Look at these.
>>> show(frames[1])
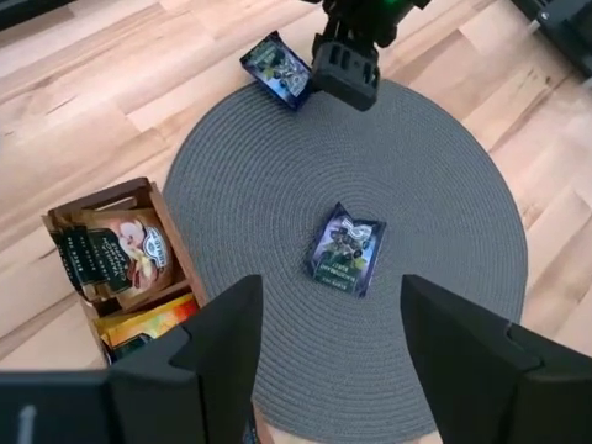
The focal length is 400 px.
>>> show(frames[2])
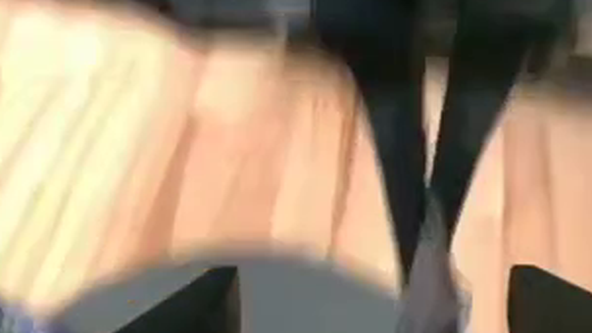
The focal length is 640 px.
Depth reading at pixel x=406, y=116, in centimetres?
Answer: 17.6 cm
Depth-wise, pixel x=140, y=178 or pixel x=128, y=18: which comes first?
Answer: pixel x=140, y=178
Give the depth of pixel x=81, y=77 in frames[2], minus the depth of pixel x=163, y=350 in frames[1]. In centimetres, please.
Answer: 51.2 cm
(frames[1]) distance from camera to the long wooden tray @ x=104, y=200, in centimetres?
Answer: 27.6 cm
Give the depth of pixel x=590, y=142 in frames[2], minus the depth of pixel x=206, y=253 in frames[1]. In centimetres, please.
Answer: 24.7 cm
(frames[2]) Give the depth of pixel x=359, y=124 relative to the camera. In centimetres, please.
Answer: 57.8 cm
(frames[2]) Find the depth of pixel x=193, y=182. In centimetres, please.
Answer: 51.6 cm
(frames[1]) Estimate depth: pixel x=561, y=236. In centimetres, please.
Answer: 44.7 cm
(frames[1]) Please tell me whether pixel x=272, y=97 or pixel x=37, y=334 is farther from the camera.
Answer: pixel x=272, y=97
